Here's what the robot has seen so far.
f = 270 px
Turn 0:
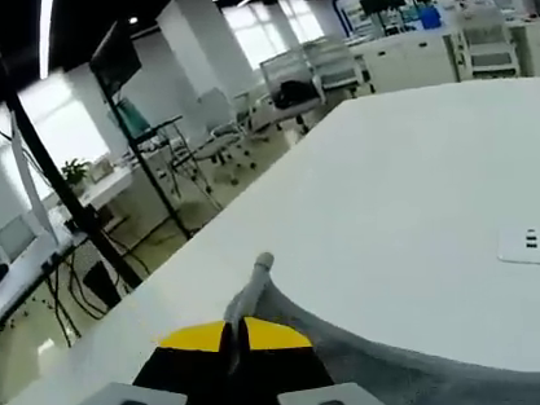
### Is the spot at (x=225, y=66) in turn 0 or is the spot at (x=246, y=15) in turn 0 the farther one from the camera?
spot at (x=246, y=15) in turn 0

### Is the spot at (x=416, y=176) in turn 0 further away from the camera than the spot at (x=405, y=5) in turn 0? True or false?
false

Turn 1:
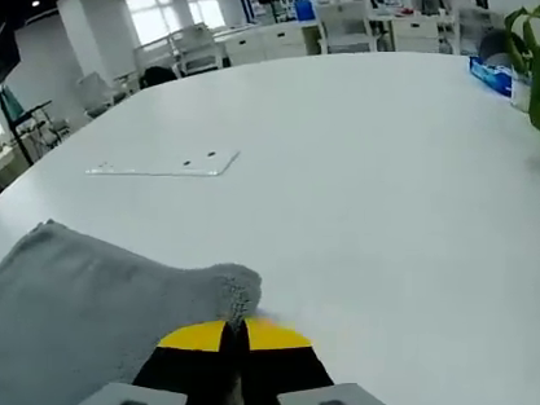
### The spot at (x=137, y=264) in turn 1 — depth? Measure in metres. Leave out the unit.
0.19

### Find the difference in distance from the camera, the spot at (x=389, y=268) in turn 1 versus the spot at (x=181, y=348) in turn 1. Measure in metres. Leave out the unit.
0.08

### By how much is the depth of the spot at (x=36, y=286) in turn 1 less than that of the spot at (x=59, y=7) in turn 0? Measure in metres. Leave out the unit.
1.74

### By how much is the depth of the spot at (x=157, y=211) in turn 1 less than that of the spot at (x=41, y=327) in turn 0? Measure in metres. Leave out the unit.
1.64

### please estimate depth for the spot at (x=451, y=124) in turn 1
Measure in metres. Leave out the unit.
0.29

